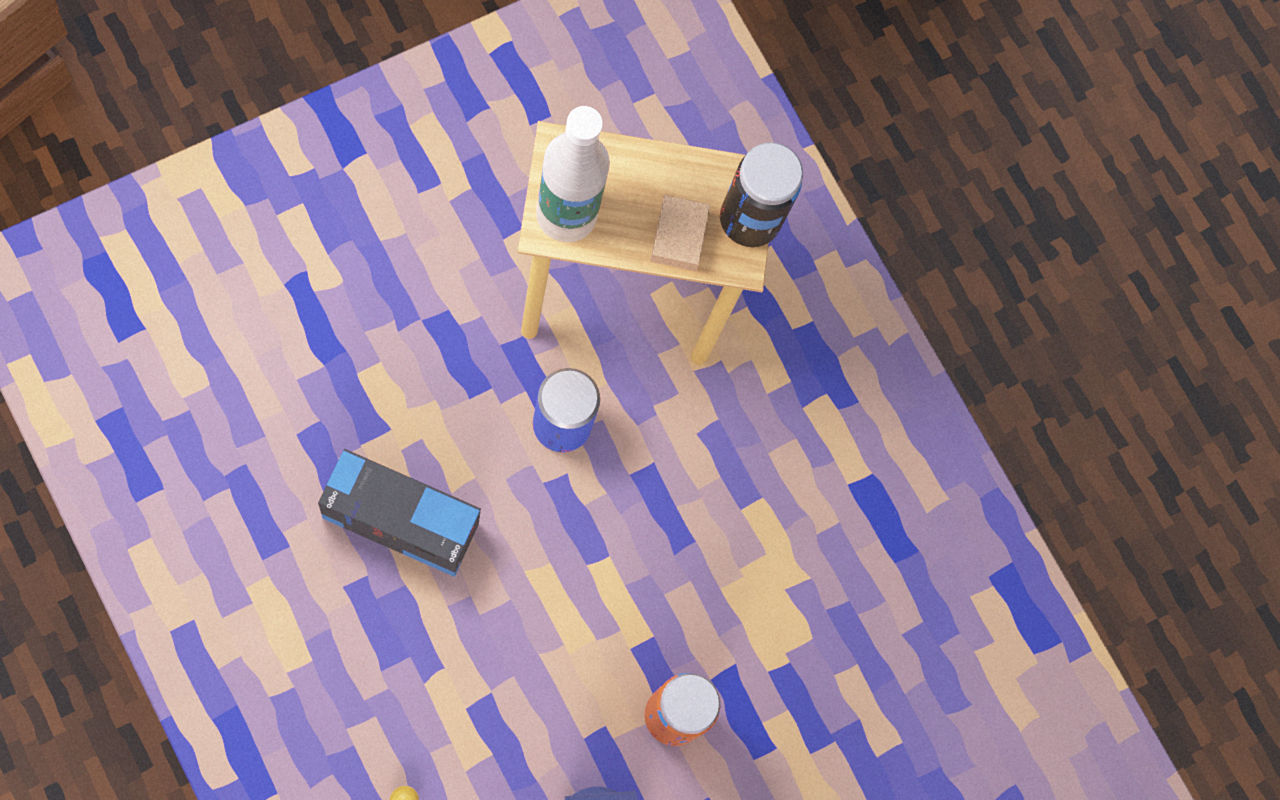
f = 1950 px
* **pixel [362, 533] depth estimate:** 6.9 ft.
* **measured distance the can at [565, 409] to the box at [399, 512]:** 0.7 ft.
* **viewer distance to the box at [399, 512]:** 6.7 ft.
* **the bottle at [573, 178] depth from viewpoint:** 5.7 ft.
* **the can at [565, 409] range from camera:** 6.7 ft.
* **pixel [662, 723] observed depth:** 6.5 ft.
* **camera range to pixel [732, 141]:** 7.5 ft.
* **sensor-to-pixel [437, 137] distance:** 7.3 ft.
